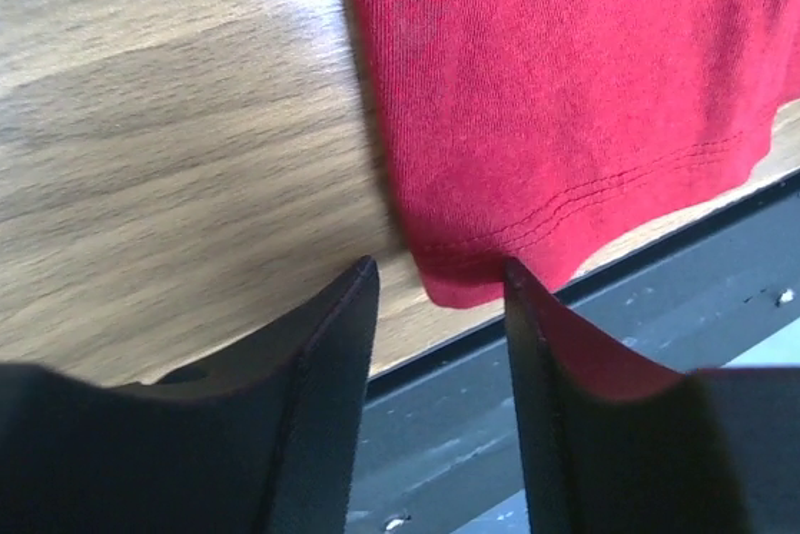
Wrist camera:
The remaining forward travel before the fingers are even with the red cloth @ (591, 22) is 3.8 centimetres.
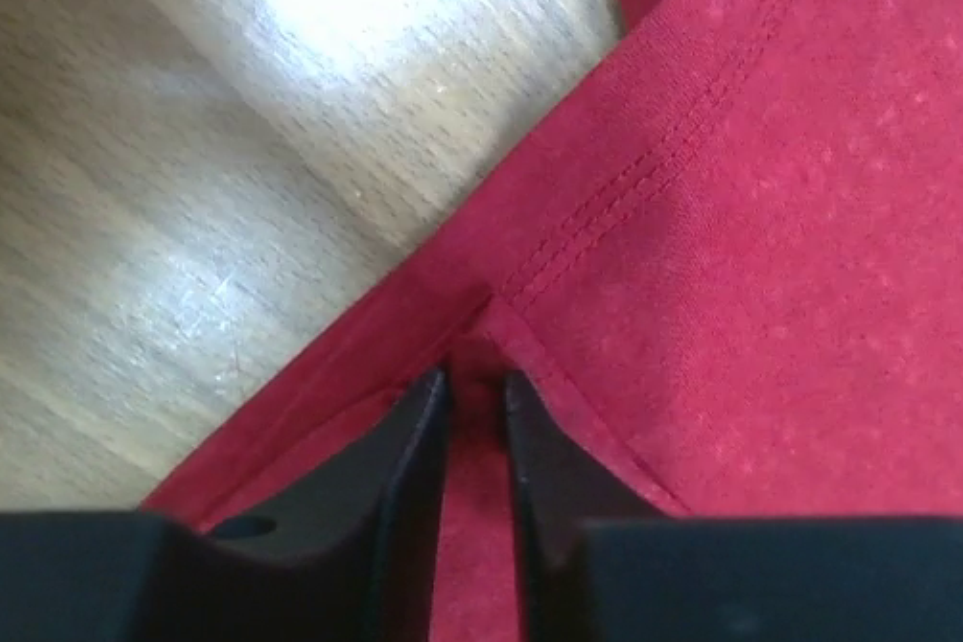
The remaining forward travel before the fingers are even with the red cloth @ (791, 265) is 2.2 centimetres.
